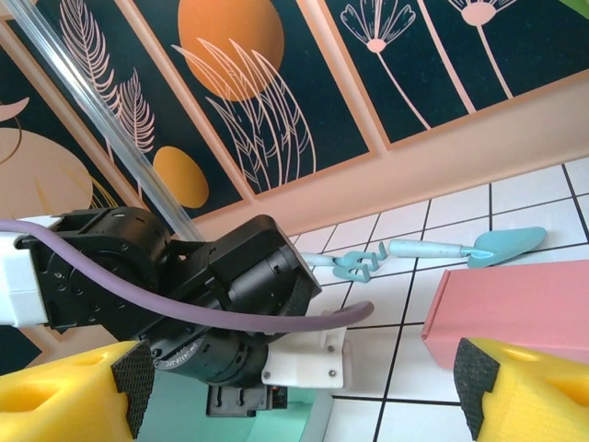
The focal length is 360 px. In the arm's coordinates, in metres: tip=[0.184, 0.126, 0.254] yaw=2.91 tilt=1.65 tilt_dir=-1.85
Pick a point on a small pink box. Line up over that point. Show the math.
Small pink box: pixel (532, 306)
Where the gripper would land: below the picture
Gap right in the picture ≈ 0.119 m
Gap up in the picture ≈ 0.191 m
Picture right, in the arm's axes = (cos(yaw), sin(yaw)) = (cos(2.91), sin(2.91)) = (-0.973, 0.230)
Picture up, in the arm's axes = (-sin(yaw), cos(yaw)) = (-0.230, -0.973)
Move = gap right × picture right + gap up × picture up = 0.119 × (-0.973, 0.230) + 0.191 × (-0.230, -0.973) = (-0.160, -0.158) m
Target = tip + move = (0.184, 0.126) + (-0.160, -0.158) = (0.024, -0.032) m
Length of the move = √((-0.160)² + (-0.158)²) = 0.225 m
Lined up before moving (within 0.02 m)? 0.225 ≥ 0.02, so no
